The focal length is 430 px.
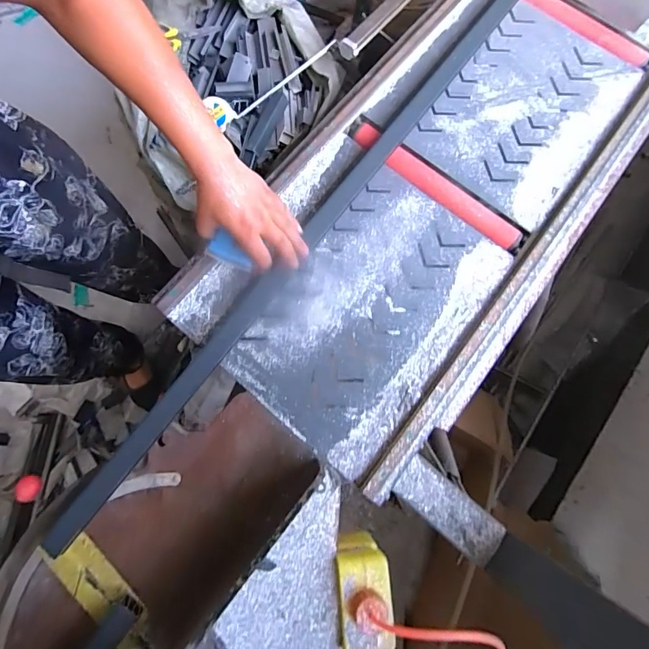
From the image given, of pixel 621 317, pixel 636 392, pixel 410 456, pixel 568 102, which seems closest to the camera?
pixel 410 456

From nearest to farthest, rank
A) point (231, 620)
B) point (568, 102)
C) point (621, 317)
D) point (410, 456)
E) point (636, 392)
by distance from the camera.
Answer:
1. point (231, 620)
2. point (410, 456)
3. point (568, 102)
4. point (636, 392)
5. point (621, 317)

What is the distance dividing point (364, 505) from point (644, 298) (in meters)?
0.94

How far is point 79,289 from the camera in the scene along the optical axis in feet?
4.13

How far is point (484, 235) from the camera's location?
66.8cm

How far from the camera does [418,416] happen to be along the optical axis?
600 mm

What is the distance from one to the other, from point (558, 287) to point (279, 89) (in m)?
1.15

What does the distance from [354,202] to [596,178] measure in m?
0.39

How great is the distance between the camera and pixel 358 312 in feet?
2.08

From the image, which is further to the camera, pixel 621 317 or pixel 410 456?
pixel 621 317

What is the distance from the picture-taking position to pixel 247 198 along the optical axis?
480mm

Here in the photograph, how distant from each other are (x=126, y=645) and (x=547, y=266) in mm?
743

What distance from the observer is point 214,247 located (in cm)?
54.0

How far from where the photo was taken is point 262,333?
0.61 meters

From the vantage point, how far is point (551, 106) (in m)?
0.71

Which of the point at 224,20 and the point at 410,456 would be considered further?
the point at 224,20

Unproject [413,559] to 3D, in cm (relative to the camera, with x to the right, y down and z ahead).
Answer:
(21.7, 57.8, 122.3)

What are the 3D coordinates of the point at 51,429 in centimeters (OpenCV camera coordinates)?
(-78.4, 28.9, 121.1)

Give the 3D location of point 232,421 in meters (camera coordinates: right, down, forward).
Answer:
(-0.127, 0.124, 0.592)

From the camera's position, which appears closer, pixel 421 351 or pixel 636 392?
pixel 421 351

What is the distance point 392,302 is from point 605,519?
667mm

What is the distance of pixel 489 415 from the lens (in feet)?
3.84

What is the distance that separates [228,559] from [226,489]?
0.08 metres
